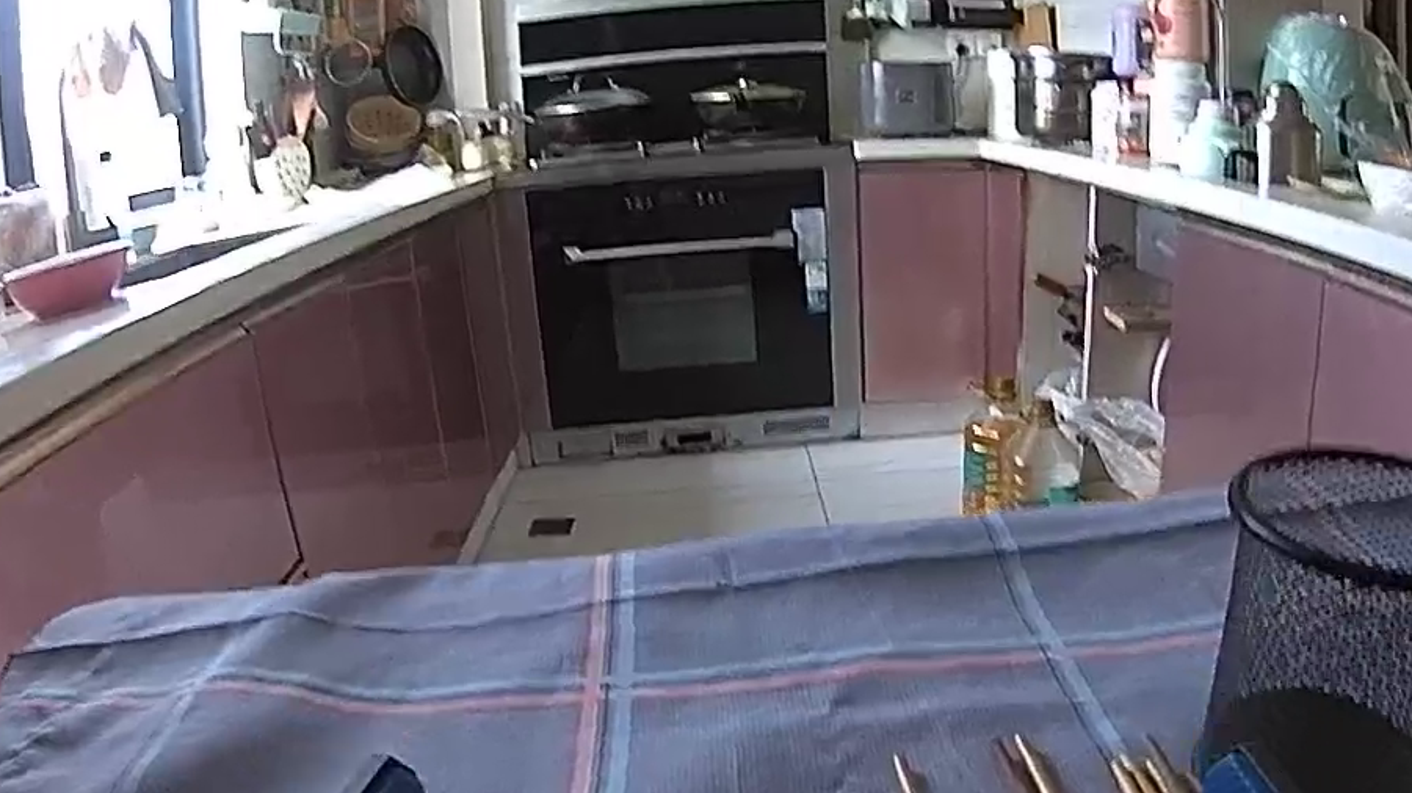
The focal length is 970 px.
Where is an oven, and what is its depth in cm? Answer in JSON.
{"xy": [695, 290], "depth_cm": 240.1}
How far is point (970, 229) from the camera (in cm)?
239.7
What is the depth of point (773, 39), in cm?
256.0
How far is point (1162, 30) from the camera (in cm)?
168.1
